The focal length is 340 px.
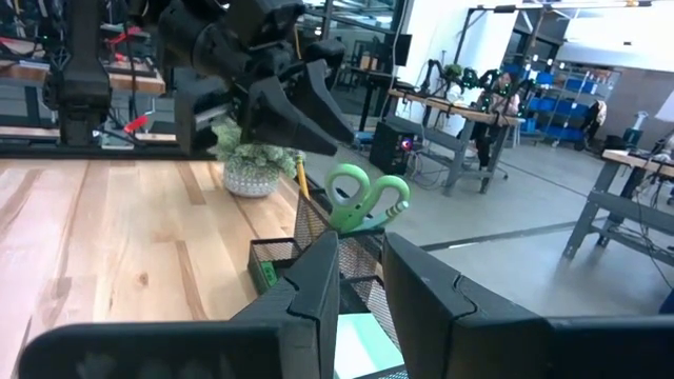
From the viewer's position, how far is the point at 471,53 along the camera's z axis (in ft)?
13.60

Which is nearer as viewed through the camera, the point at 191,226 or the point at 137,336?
the point at 137,336

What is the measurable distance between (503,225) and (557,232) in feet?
1.79

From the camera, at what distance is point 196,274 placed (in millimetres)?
370

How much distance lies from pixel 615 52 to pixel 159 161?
6.30m

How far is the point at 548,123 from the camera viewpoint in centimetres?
539.6

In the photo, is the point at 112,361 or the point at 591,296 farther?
the point at 591,296

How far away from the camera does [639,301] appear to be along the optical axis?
7.075 feet

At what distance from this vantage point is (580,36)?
5.00 m

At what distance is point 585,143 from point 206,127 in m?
6.36

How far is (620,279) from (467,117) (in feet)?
5.45

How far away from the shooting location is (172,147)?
67.8cm

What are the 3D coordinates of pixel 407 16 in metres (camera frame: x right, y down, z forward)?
(0.867, -2.087, 4.173)

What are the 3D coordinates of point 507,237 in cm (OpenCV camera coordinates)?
(135.9, 40.3, 271.1)

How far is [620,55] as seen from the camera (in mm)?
4801

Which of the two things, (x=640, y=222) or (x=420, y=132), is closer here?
(x=640, y=222)

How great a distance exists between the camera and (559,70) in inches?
205.09
